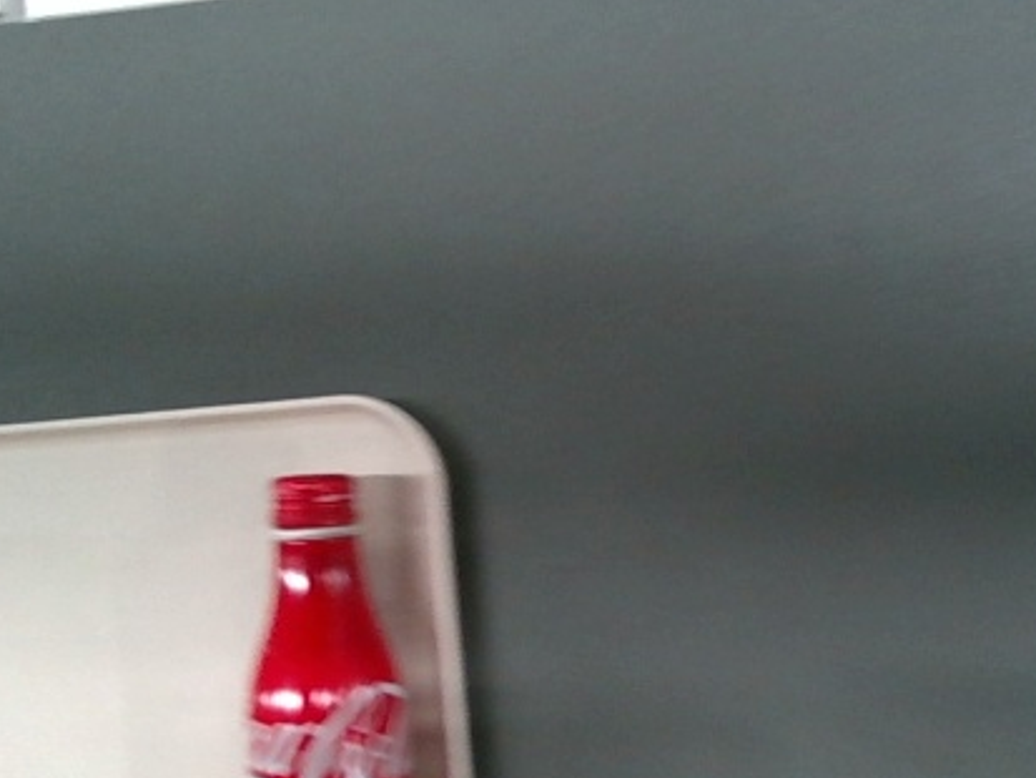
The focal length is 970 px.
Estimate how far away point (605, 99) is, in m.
0.35
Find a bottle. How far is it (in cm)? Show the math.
Location: (327, 688)
Opposite edges: (251, 763), (407, 758)
Size in the image = √((407 - 251)² + (763 - 758)²) = 156 px
Physical size ≈ 4.9 cm
Distance = focal length · physical size / size in the image = 970 · 4.9 / 156 = 30.5 cm
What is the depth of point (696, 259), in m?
0.34
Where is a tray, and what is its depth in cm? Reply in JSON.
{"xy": [48, 588], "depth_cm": 37.1}
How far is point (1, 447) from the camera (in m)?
0.37
